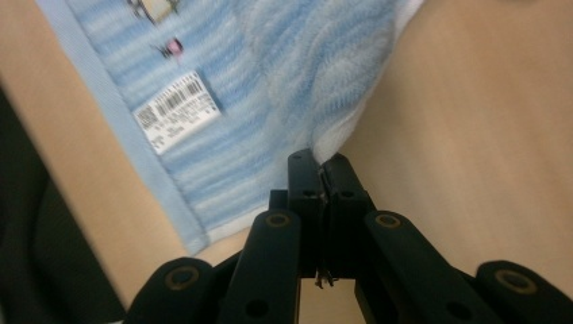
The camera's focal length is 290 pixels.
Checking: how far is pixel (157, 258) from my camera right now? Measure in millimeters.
roughly 163 mm

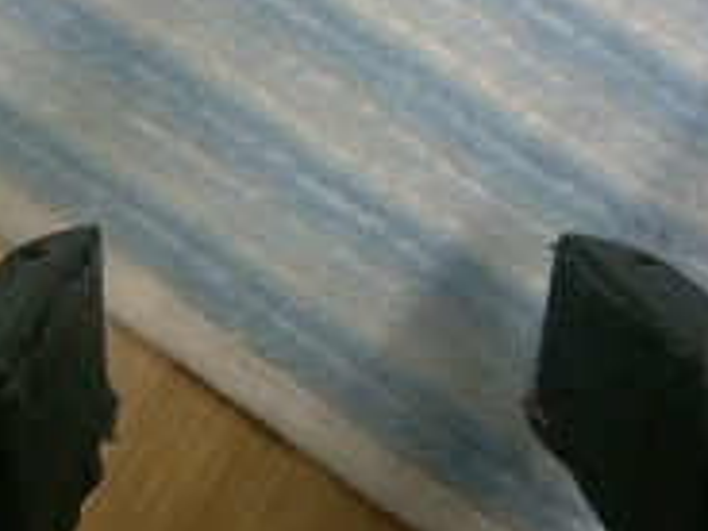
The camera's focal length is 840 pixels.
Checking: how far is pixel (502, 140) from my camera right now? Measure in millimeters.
roughly 126 mm

